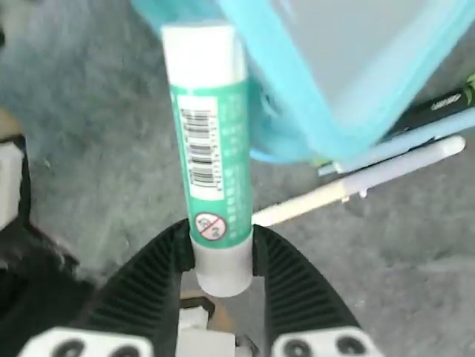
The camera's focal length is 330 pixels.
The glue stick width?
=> approximately 2.1 centimeters
